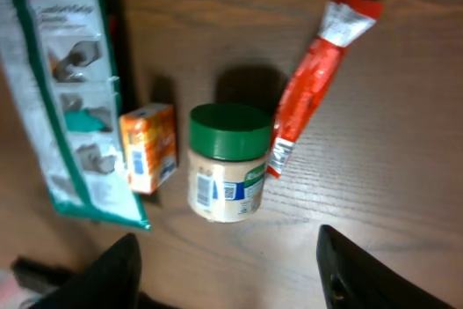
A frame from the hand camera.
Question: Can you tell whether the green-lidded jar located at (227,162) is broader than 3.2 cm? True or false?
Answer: true

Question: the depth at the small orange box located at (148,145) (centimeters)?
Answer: 25.0 cm

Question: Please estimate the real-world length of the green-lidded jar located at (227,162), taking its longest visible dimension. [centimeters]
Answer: 9.7 cm

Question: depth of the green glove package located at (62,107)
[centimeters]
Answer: 26.9 cm

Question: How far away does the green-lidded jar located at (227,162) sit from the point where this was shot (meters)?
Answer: 0.208 m

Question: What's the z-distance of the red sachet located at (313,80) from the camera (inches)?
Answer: 8.2 in

